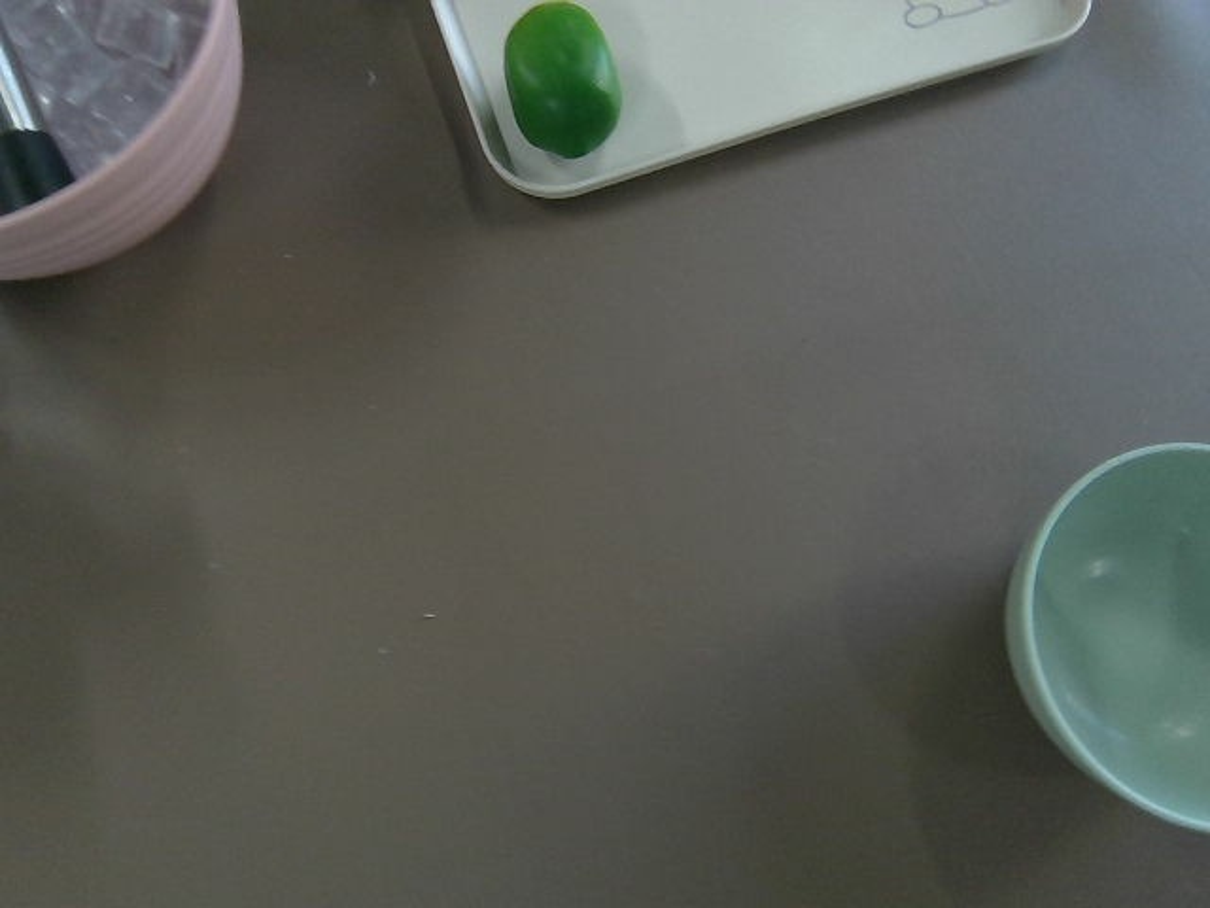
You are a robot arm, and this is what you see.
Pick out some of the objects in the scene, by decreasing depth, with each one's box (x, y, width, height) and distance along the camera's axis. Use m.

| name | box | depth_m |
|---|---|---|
| white tray | [431, 0, 662, 197] | 0.416 |
| light green bowl | [1006, 443, 204, 389] | 0.361 |
| pink bowl | [0, 0, 242, 280] | 0.310 |
| metal scoop black handle | [0, 21, 74, 193] | 0.309 |

